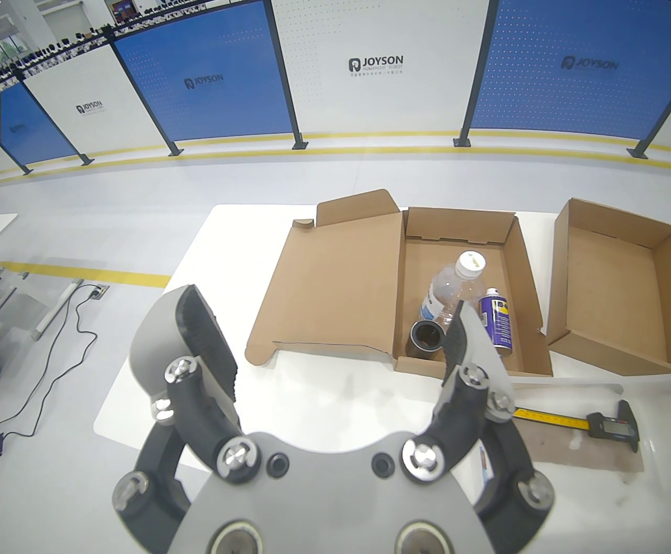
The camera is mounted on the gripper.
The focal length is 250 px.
**For the log: distance between the cardboard box located at 353,276 and the short black cylinder located at 425,341? Reply in plain English.**
My estimate is 172 mm.

**More than 50 mm wide: is that true of the white cap located at 472,262?**
No

**Tell which is farther away: the short black cylinder located at 425,341 or the white cap located at 472,262. Reply in plain English.**
The short black cylinder is more distant.

**Please tell me the depth of the blue spray can as seen from the camera. Reply in plain English.**
About 397 mm from the camera.

